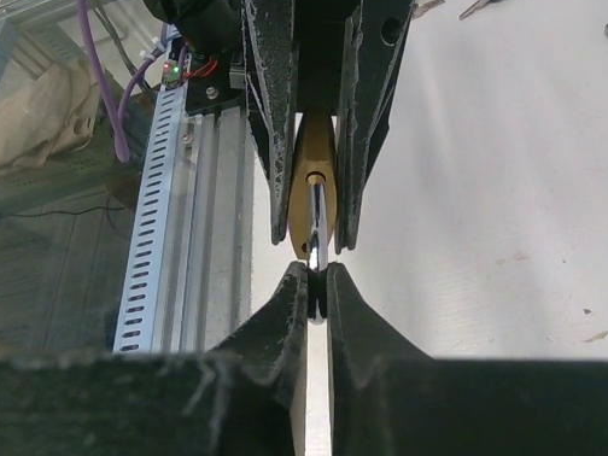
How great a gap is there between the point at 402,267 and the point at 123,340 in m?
0.239

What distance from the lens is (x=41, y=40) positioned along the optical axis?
858mm

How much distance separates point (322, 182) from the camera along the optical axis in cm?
16.2

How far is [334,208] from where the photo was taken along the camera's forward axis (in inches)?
6.59

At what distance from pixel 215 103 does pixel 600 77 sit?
0.351 m

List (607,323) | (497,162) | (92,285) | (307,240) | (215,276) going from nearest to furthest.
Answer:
(307,240) → (607,323) → (497,162) → (215,276) → (92,285)

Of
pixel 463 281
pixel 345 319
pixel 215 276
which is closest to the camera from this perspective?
pixel 345 319

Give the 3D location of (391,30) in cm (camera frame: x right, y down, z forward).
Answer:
(3.1, -7.1, 16.6)

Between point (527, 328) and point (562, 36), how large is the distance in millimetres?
257

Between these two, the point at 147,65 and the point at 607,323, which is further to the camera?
the point at 147,65

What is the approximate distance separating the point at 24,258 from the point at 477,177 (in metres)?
0.531

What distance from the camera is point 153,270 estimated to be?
422mm

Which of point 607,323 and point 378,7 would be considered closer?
point 378,7

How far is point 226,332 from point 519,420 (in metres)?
0.353

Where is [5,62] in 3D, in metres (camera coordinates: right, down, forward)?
(-0.482, -0.268, 0.767)

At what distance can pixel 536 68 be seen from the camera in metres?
0.380

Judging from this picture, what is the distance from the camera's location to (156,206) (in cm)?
45.8

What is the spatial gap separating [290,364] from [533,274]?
0.284m

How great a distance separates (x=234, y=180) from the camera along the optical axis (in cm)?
43.8

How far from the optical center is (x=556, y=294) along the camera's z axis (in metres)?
0.296

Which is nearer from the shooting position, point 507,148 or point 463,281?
point 463,281

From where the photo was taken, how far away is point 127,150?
1.521ft

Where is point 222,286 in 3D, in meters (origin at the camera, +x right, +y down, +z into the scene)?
(-0.067, 0.048, 0.390)
